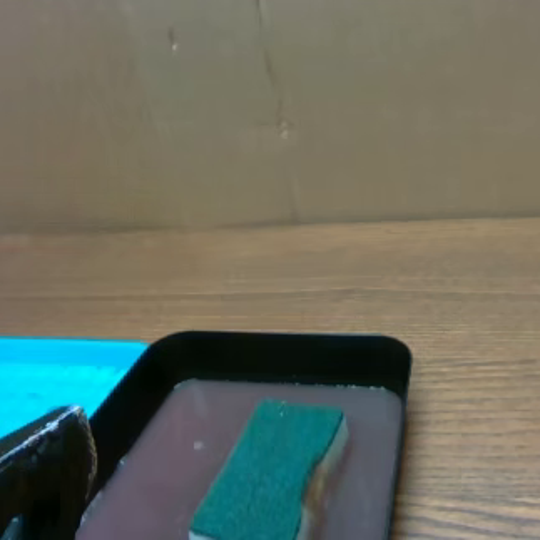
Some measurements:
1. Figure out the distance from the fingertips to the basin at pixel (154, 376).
About 322 mm.
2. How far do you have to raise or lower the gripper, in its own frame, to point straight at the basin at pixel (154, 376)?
Down by 176 mm.
